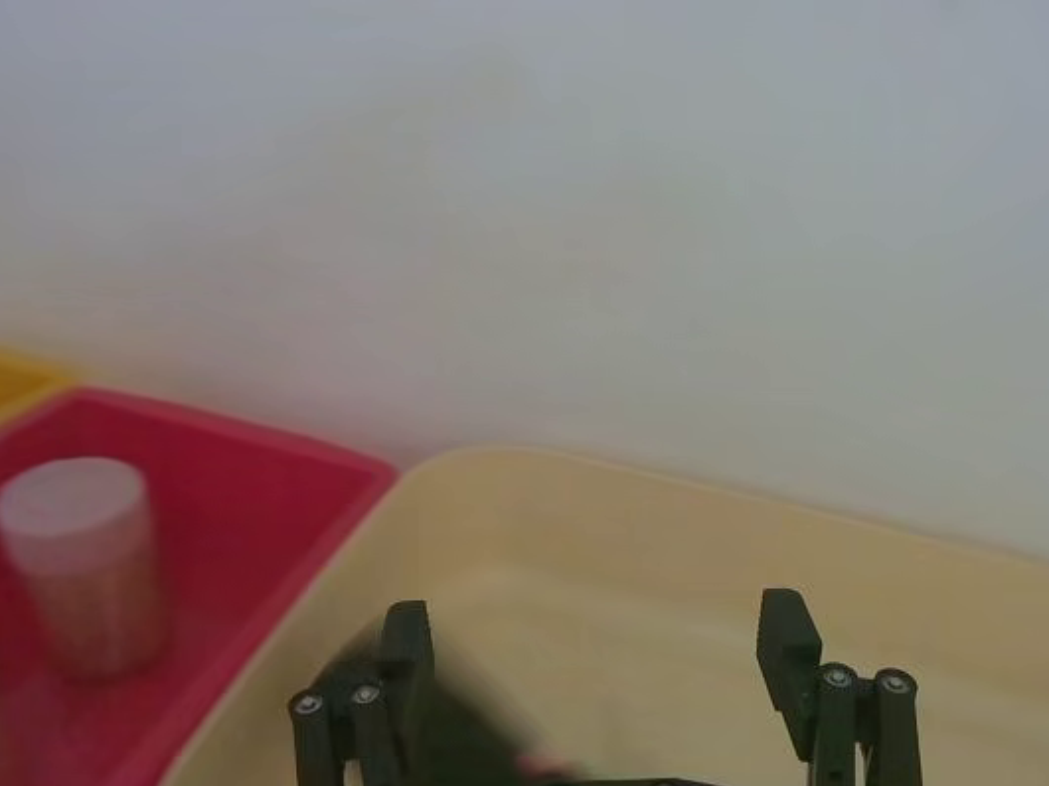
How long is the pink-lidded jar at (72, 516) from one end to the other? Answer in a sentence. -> The estimate for the length of the pink-lidded jar at (72, 516) is 9.0cm.
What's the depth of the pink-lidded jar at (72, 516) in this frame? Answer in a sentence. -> The range from the camera to the pink-lidded jar at (72, 516) is 28.1cm.
